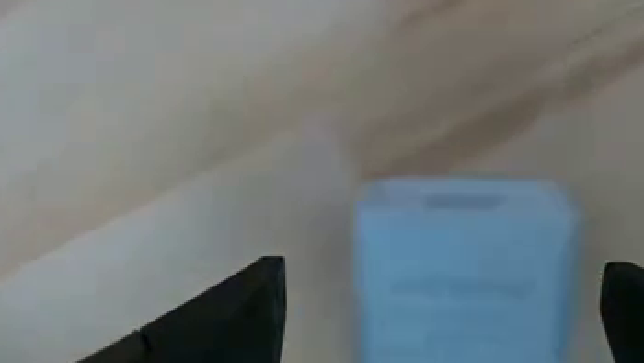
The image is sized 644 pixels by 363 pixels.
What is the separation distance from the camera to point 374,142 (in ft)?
0.367

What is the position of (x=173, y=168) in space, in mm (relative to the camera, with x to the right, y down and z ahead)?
(-29, -3, 121)

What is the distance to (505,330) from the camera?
9.1 cm

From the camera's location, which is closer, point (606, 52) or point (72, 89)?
point (606, 52)

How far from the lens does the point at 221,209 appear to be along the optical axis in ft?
0.399

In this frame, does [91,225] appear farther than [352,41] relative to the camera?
Yes

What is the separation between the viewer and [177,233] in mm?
125

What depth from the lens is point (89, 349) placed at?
137 millimetres

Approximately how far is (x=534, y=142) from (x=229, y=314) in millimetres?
61

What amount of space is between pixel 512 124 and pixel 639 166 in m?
0.024

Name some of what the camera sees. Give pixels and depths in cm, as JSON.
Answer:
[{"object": "white cube", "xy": [466, 321], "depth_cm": 9.2}]

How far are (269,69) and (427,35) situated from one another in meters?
0.030

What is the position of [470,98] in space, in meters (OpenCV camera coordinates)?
(0.027, -0.015, 0.106)

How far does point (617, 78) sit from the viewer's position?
0.328 ft

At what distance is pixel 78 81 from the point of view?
12.1 centimetres

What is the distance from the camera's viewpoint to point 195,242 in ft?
0.409

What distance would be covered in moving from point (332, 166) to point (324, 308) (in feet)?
0.098
